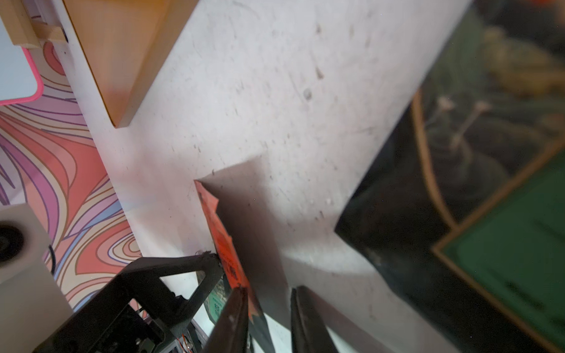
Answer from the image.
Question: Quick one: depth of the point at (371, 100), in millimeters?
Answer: 52 mm.

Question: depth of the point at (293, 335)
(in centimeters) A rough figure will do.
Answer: 8 cm.

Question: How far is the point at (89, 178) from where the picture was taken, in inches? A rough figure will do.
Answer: 21 in.

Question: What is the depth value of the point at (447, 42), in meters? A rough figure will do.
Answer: 0.04 m.

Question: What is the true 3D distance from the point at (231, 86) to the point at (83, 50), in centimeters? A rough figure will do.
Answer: 24 cm.

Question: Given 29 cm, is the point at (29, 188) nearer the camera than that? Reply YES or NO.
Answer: NO.

